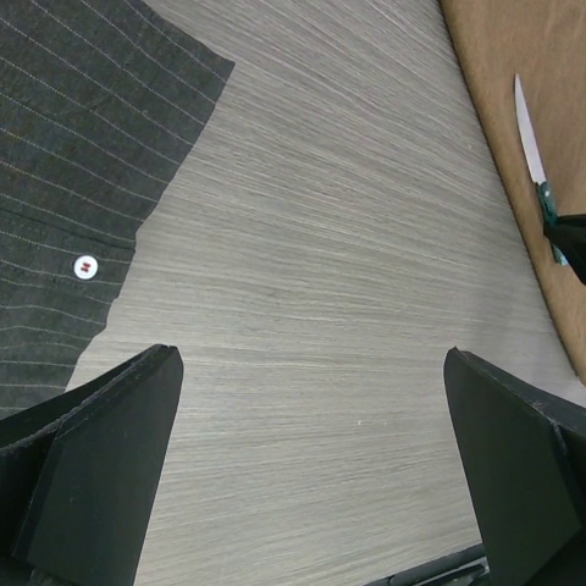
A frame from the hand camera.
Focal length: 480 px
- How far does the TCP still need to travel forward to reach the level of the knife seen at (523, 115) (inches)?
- The knife seen at (523, 115) lies ahead of the gripper tips, along the gripper axis, by 13.5 in.
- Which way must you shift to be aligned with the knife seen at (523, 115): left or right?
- To grasp the knife seen at (523, 115), the jaws have to slide right.
